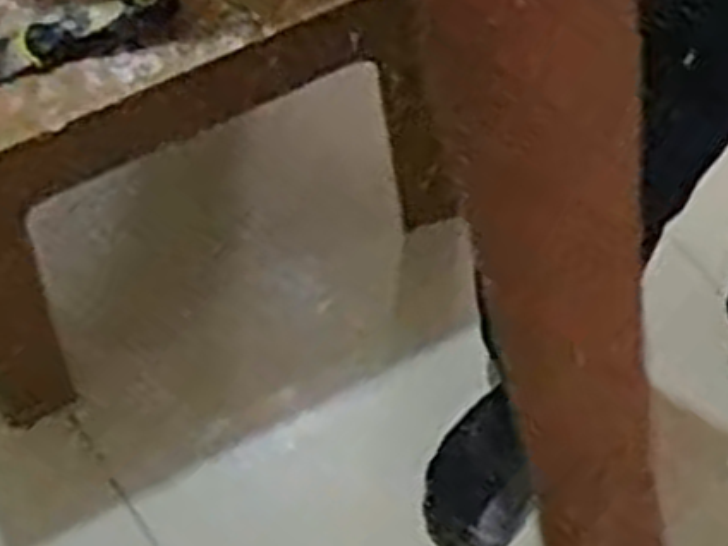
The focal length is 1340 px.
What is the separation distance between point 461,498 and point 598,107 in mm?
870

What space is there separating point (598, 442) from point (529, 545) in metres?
0.848

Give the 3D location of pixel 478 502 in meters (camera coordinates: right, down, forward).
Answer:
(0.109, 0.218, 1.285)

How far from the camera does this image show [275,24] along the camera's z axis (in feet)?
3.173

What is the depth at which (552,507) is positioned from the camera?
0.451 metres

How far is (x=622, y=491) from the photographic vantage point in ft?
1.485

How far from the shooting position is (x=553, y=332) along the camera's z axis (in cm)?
46.3

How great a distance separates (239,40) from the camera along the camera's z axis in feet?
3.134

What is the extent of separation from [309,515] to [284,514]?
0.079ft

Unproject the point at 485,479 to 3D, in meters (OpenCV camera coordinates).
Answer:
(0.116, 0.197, 1.289)

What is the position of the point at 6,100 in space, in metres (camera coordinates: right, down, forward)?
(-0.245, -0.118, 0.918)

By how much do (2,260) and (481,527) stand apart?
0.548 m

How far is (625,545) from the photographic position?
44.9 centimetres

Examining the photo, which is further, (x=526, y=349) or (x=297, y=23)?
(x=297, y=23)

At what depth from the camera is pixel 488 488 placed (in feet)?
4.230

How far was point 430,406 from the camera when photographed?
4.262 feet

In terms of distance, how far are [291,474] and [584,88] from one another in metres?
0.858

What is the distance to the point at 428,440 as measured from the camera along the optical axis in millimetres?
1292

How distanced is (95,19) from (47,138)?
88 millimetres
